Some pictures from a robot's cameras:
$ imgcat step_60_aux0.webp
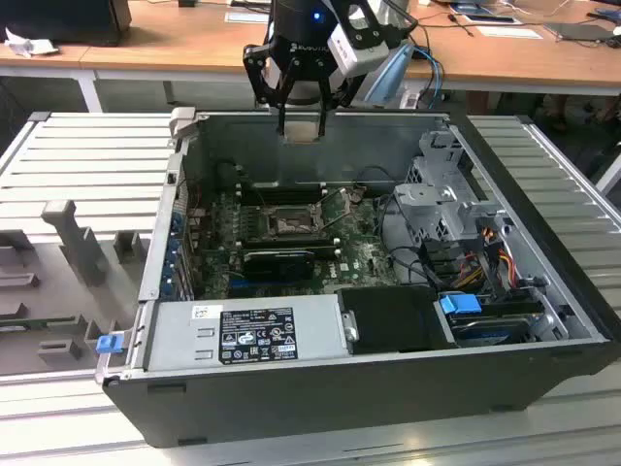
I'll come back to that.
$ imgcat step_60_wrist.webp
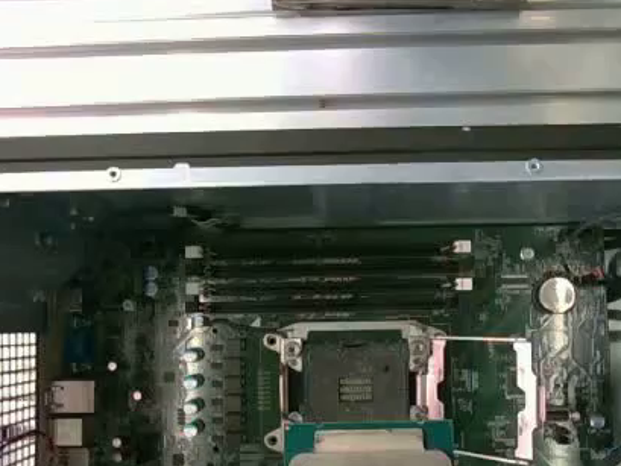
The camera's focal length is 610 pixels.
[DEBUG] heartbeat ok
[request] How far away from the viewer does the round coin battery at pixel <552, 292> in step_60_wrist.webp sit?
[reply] 0.329 m
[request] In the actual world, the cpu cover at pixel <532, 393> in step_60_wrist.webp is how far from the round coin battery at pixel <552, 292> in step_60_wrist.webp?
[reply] 0.071 m
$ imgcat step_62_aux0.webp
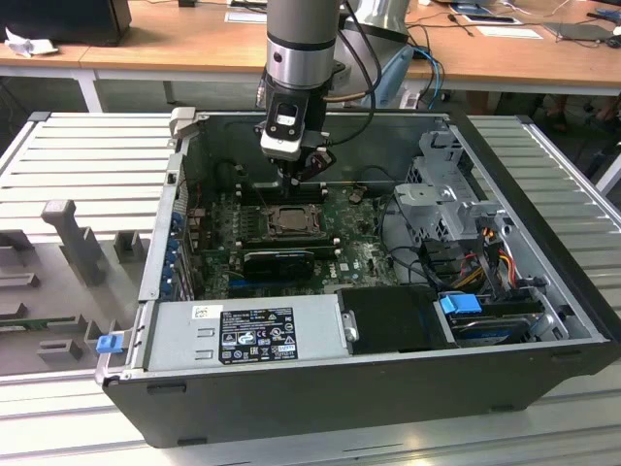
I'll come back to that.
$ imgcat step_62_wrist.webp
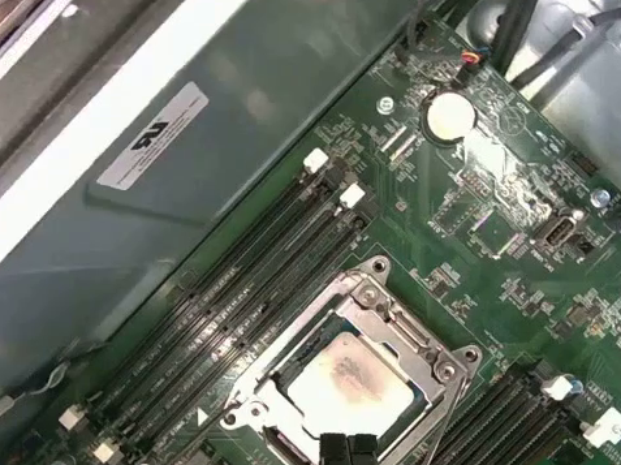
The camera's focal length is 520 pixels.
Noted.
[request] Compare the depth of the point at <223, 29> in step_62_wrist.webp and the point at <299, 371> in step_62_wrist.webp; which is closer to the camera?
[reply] the point at <223, 29> in step_62_wrist.webp
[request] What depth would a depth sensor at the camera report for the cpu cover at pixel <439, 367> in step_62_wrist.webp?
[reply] 0.213 m
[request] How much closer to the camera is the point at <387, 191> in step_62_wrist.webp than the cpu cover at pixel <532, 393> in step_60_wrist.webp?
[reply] 0.056 m
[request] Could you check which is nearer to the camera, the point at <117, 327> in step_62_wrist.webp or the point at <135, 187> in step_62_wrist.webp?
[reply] the point at <135, 187> in step_62_wrist.webp
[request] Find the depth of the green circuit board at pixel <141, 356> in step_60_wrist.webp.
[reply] 0.343 m
